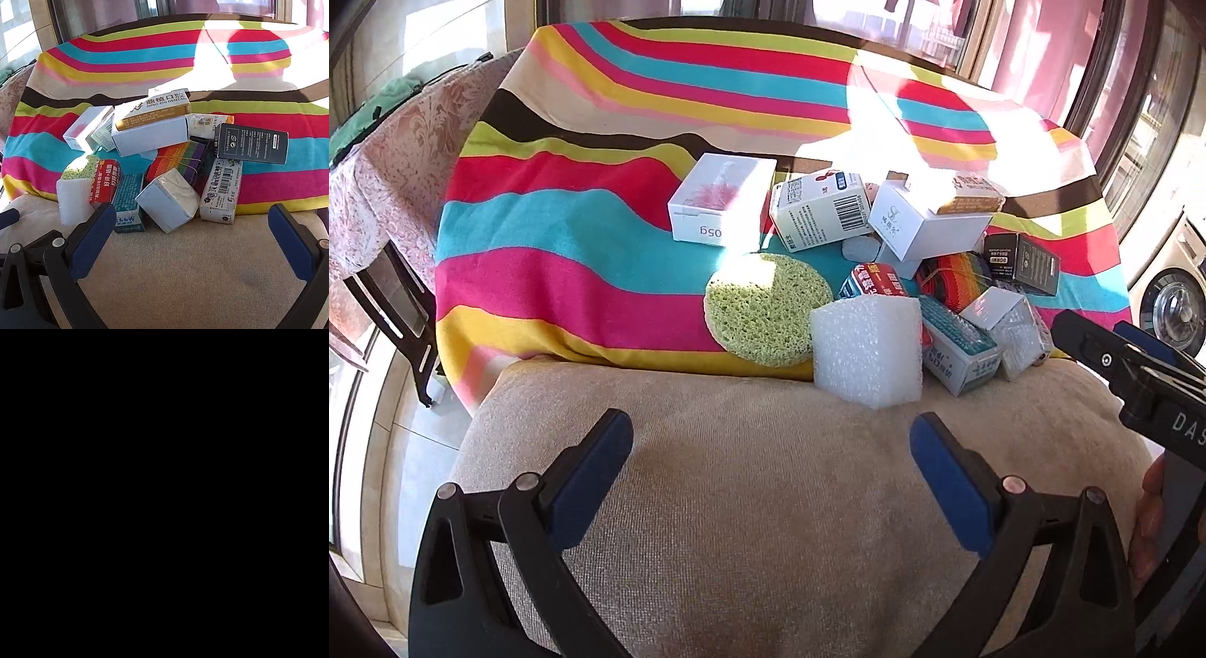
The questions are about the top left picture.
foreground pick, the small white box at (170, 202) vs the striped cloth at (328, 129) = small white box
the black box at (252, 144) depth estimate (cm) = 18.9
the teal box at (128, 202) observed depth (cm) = 15.6
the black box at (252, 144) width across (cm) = 3.7
